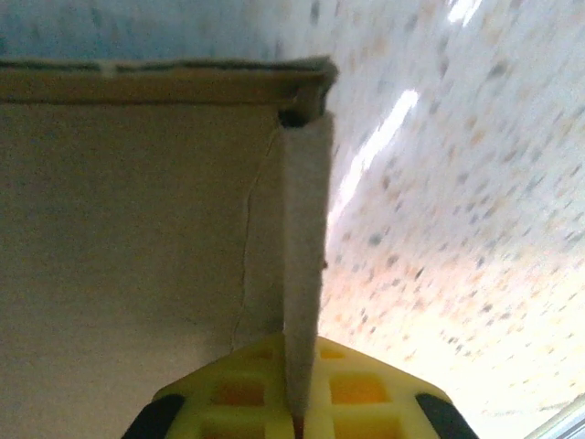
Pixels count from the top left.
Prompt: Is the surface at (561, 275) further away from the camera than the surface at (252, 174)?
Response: Yes

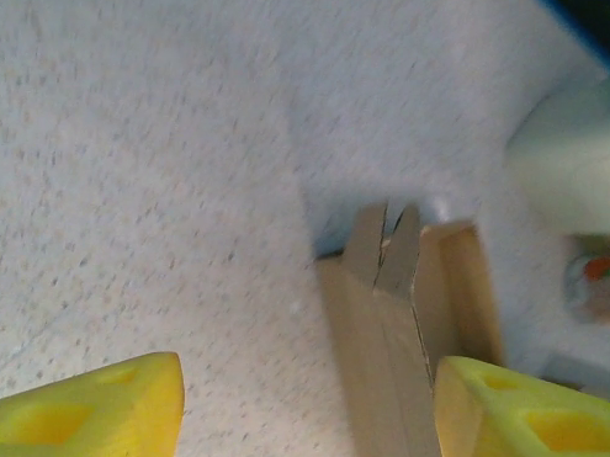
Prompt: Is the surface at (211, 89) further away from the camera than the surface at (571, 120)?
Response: No

